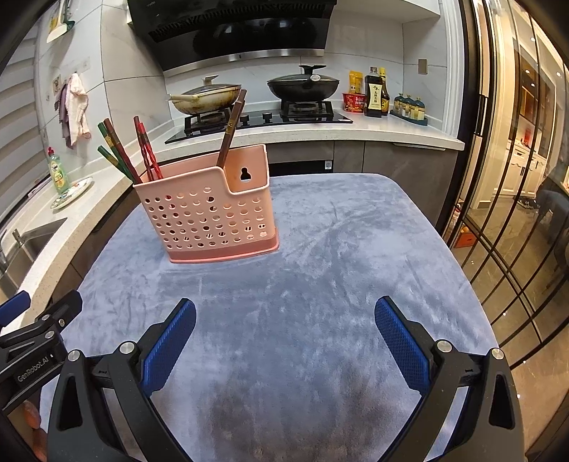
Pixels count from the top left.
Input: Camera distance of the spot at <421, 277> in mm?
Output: About 262 millimeters.
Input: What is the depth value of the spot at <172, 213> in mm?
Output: About 272 millimeters.
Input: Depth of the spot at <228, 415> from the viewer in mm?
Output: About 154 millimeters.
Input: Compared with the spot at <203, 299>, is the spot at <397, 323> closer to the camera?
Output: Yes.
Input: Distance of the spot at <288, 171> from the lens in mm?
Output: About 793 millimeters.
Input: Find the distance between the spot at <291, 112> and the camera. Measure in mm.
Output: About 903 millimeters.
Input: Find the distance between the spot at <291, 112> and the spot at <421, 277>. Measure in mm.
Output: About 894 millimeters.
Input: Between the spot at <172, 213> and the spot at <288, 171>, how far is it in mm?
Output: About 581 millimeters.
